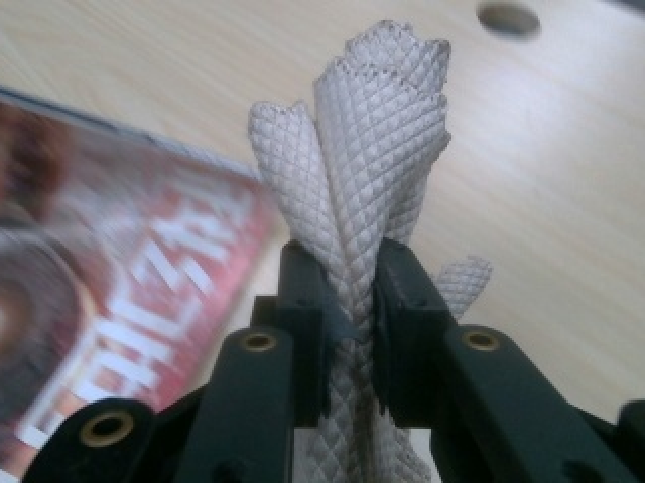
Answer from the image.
- Find the depth of pixel (263, 129). I need it in inches. Leave out the unit.
= 3.8
- what depth is the waffle-textured cloth at (373, 151) at
I need it in inches. Leave out the unit.
= 3.7
- Which of these two is further from the camera: pixel (168, 218), pixel (242, 49)?
= pixel (242, 49)
- Ranking pixel (250, 242) and pixel (353, 137) by distance from the camera, which comes out farther?
= pixel (250, 242)
- Depth of the magazine at (47, 250) from the viewer (inches)? Leave out the unit.
= 8.3
